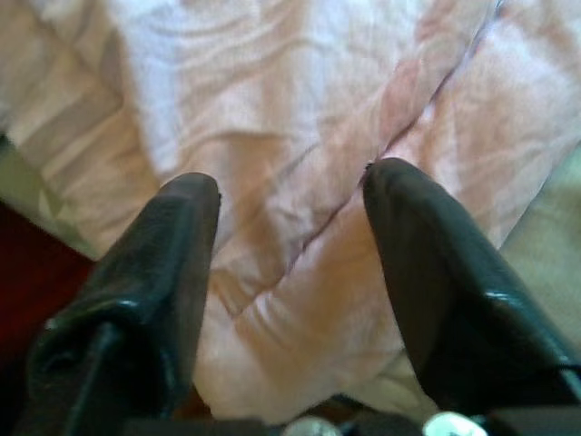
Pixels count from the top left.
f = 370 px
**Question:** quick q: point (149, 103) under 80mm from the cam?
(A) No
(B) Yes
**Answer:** (A) No

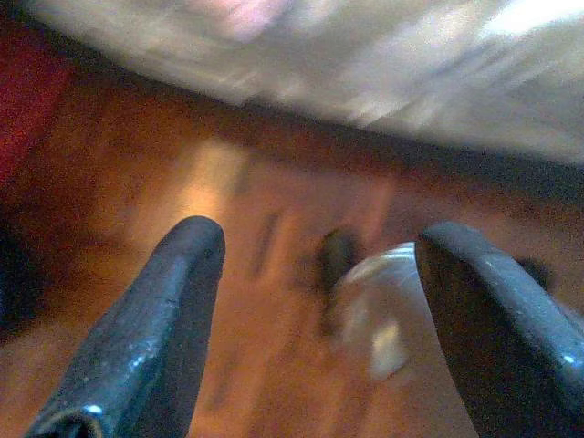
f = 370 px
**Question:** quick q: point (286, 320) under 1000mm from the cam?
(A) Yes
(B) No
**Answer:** (A) Yes

